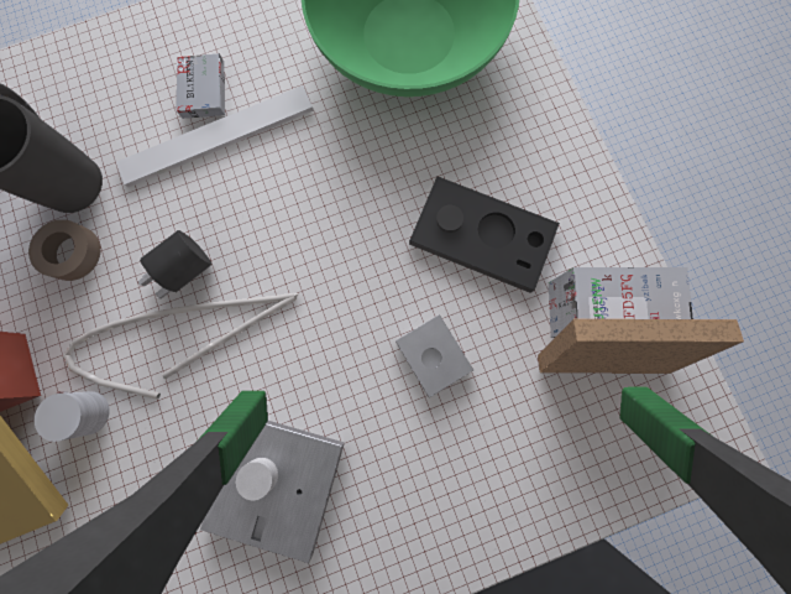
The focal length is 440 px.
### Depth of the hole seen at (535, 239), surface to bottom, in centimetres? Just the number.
1

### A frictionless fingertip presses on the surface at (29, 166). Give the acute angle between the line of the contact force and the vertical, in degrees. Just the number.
89

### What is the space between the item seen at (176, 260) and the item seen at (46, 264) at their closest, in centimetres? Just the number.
6

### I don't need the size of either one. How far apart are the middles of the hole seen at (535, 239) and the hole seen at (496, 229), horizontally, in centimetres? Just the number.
4

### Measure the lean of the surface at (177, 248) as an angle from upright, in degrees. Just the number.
89

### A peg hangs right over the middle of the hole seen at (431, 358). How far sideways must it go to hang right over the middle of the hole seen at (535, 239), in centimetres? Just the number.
15

